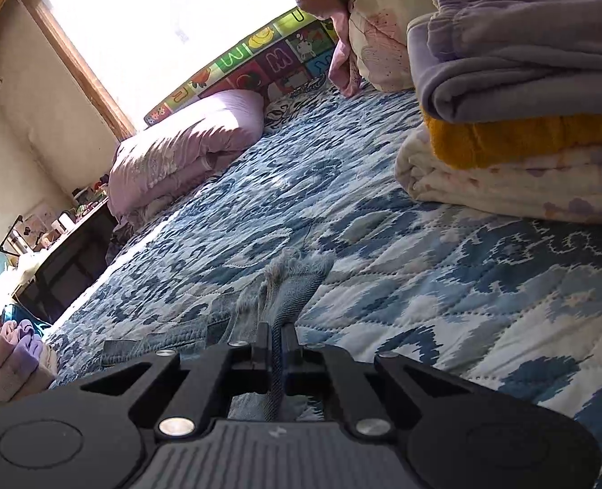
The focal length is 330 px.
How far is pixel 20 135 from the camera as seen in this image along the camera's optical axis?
1648 mm

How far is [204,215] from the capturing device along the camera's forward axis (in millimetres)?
708

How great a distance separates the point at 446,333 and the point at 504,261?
0.200ft

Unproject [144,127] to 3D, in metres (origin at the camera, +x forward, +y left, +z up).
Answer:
(1.631, 0.851, 0.656)

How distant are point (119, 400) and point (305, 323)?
185 mm

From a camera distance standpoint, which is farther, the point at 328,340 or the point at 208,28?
the point at 208,28

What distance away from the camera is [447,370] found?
14.7cm

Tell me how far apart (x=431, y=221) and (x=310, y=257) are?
0.114 meters

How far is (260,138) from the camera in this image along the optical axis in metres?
1.113

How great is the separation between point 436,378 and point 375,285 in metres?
0.157

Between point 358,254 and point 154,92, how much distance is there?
1715 millimetres

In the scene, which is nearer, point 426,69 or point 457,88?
point 457,88

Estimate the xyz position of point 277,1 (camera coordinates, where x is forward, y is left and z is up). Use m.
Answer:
(1.260, 0.086, 1.136)

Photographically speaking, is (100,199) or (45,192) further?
(45,192)

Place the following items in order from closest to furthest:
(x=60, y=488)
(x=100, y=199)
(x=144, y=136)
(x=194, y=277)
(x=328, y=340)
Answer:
(x=60, y=488), (x=328, y=340), (x=194, y=277), (x=144, y=136), (x=100, y=199)

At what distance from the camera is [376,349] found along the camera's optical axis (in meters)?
0.185

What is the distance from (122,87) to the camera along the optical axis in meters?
1.528

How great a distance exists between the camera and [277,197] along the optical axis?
1.672 feet

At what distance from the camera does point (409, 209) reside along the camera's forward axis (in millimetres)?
283

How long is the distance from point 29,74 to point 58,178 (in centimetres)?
77.5

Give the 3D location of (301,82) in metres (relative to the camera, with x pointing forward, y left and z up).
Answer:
(1.423, -0.013, 0.748)

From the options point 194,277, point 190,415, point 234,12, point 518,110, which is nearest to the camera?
point 190,415

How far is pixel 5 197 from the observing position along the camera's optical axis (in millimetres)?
1455
